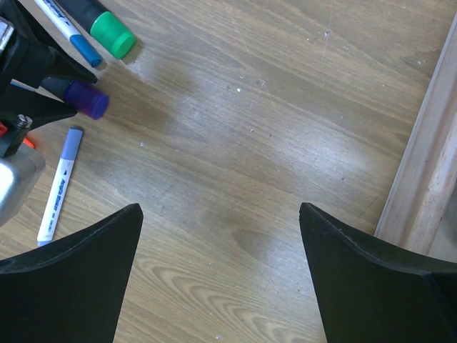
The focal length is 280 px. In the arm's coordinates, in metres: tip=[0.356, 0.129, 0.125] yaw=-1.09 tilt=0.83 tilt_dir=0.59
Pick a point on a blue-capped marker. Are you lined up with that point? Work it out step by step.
Blue-capped marker: at (68, 33)
Where the gripper would land if lowered straight down: (237, 188)
Offset right in the picture ≈ -0.153 m
Offset up in the picture ≈ 0.143 m
Picture right, in the arm's axes = (cos(yaw), sin(yaw)) = (cos(-1.09), sin(-1.09)) = (0.462, -0.887)
Picture up, in the arm's axes = (-sin(yaw), cos(yaw)) = (0.887, 0.462)
Move = offset right · picture right + offset up · picture up = -0.153 · (0.462, -0.887) + 0.143 · (0.887, 0.462) = (0.056, 0.202) m
New position = tip + move = (0.356, 0.129) + (0.056, 0.202) = (0.412, 0.331) m
Length of the move = √(0.056² + 0.202²) = 0.210 m
Lined up (within 0.02 m)? 0.210 ≥ 0.02, so no
